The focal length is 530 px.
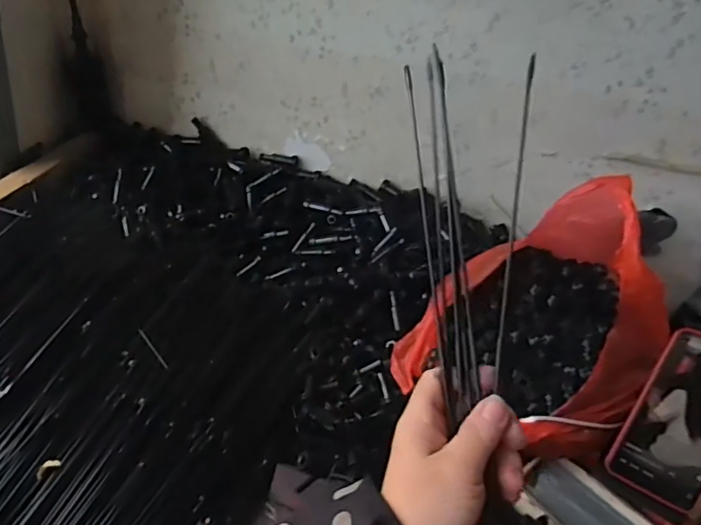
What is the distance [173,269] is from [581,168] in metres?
0.621

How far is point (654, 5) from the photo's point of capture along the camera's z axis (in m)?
0.751

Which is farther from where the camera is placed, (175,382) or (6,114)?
(6,114)

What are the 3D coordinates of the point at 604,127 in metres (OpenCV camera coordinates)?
(0.342, -0.190, 0.835)

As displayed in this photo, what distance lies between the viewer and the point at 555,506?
58.9 cm

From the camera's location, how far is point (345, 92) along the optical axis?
0.847 metres

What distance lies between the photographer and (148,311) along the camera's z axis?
2.023 feet

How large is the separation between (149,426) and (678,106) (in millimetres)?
785

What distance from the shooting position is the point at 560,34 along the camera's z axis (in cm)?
77.5

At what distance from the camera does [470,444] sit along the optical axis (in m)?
0.324

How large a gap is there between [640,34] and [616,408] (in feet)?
1.574

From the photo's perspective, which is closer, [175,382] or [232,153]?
[175,382]

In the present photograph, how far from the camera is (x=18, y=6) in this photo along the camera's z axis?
2.276ft

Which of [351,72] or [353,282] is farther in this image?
[351,72]

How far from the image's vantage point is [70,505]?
0.435m

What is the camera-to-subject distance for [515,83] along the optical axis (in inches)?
31.88

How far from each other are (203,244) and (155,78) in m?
0.328

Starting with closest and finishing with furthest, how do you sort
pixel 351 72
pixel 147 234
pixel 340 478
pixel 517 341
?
1. pixel 340 478
2. pixel 517 341
3. pixel 147 234
4. pixel 351 72

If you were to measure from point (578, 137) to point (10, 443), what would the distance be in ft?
2.728

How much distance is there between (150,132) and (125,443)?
58.8 cm

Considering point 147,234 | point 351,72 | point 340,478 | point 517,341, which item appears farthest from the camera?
point 351,72

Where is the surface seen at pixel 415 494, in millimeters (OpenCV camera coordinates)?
(32, 128, 303)

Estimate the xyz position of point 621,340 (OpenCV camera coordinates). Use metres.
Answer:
(0.276, 0.084, 0.635)
